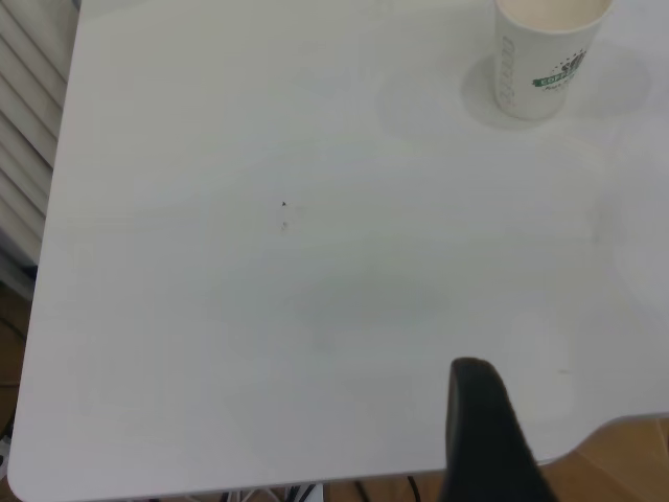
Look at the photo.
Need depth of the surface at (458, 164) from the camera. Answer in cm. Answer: It's roughly 55.7 cm from the lens.
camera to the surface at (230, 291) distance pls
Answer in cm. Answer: Depth: 52.1 cm.
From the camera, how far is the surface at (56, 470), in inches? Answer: The surface at (56, 470) sits about 18.4 in away.
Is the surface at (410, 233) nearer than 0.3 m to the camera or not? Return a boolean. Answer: false
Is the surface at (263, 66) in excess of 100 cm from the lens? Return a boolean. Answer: false
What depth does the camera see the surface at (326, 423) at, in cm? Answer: 46.6 cm from the camera.
